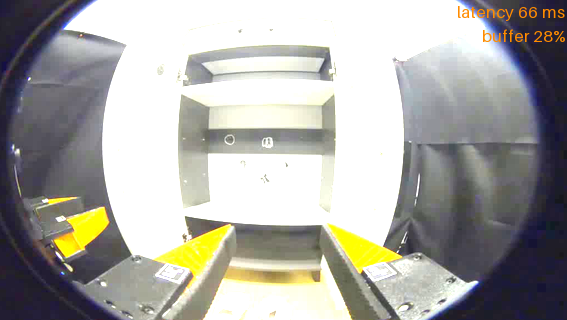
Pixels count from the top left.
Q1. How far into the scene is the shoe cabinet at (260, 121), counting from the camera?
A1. The camera is 27.8 inches from the shoe cabinet at (260, 121).

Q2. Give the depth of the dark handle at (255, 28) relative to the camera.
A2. Around 16.1 inches.

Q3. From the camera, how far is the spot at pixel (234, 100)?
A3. 24.1 inches, roughly.

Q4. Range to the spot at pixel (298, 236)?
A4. Depth: 28.0 inches.

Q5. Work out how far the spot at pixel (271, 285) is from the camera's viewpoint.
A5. It's roughly 19.7 inches from the lens.

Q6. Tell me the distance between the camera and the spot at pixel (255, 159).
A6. Close to 28.5 inches.

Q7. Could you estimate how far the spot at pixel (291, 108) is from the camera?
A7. Estimated at 27.6 inches.

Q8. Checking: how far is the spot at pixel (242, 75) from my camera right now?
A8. Roughly 26.7 inches from the viewpoint.

